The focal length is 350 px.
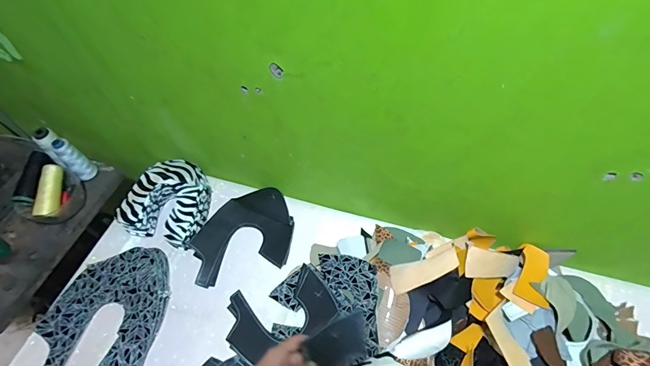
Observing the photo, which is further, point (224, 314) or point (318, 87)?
point (224, 314)

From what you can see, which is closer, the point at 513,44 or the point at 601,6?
the point at 601,6

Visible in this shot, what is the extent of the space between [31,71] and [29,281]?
420 mm

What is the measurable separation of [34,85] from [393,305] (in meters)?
0.878

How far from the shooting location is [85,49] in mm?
654

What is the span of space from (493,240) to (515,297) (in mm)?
115

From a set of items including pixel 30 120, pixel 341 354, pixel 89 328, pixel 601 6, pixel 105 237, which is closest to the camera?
pixel 601 6

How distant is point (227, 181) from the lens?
0.785 meters

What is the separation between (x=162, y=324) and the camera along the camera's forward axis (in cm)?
61.5

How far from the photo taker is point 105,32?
649 mm

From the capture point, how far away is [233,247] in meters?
0.697

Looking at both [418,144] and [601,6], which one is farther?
[418,144]

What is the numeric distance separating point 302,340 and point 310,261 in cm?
19.9

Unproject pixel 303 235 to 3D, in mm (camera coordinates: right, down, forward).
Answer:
(-43, 106, 702)

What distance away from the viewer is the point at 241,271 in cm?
67.0

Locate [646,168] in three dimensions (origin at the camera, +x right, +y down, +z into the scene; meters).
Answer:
(0.386, -0.018, 0.419)

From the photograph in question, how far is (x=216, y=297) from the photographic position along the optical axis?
643 mm

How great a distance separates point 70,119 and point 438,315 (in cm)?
96.1

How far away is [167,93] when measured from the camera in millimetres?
616

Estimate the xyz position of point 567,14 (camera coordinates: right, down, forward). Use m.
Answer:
(0.219, -0.152, 0.315)

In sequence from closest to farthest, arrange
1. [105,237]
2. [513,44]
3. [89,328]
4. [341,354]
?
[513,44] < [341,354] < [89,328] < [105,237]

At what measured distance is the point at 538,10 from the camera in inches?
12.57

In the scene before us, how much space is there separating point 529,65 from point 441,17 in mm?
107
